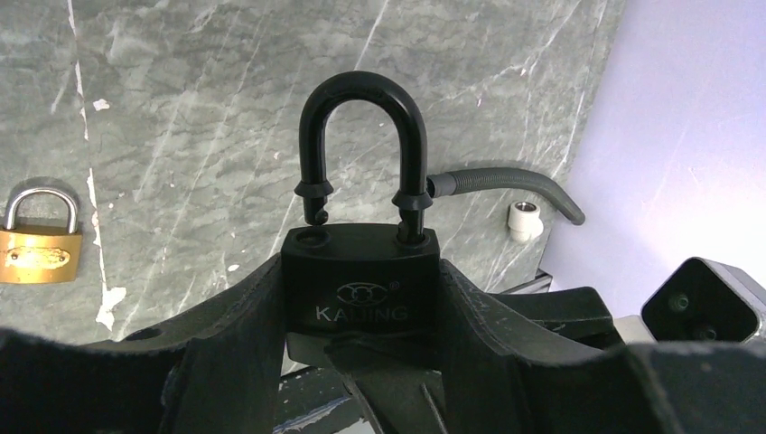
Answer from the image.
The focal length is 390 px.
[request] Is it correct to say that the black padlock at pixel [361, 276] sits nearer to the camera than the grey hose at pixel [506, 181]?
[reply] yes
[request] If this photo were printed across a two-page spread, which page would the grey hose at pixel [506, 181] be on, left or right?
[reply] right
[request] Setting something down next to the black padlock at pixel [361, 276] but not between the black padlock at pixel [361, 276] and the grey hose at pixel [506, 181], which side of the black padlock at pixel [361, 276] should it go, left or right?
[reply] left
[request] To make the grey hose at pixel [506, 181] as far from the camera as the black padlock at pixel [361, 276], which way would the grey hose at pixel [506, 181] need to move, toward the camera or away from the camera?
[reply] toward the camera
